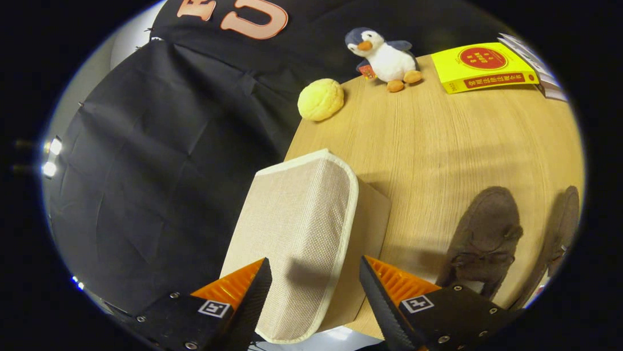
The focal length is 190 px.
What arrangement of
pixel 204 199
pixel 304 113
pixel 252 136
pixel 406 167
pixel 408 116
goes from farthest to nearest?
pixel 252 136 > pixel 204 199 > pixel 304 113 > pixel 408 116 > pixel 406 167

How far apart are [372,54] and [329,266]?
529 millimetres

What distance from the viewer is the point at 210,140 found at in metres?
0.831

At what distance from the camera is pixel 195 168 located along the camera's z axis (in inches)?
30.51

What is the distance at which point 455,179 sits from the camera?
9.08 inches

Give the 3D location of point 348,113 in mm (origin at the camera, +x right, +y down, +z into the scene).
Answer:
(111, -218, 538)

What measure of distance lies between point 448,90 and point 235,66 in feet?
3.373

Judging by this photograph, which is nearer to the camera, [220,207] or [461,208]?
[461,208]

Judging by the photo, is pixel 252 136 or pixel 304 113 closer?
pixel 304 113

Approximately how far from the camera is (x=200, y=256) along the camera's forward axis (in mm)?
730

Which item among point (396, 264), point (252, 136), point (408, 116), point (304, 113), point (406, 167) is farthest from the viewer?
point (252, 136)

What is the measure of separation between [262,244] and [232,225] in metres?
0.778

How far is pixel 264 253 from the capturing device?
19.0 centimetres

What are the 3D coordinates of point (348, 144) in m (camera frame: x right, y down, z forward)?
(0.095, -0.092, 0.468)

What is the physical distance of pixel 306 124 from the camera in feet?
2.262

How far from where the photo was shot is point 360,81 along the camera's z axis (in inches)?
22.74

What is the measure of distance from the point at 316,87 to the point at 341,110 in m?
0.118

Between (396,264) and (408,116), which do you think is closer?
(396,264)

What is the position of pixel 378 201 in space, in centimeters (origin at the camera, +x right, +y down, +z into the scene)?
(9.6, 4.2, 25.4)

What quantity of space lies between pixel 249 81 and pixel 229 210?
0.805m

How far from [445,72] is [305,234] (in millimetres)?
456

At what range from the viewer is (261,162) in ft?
3.325

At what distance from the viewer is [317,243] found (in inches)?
6.37
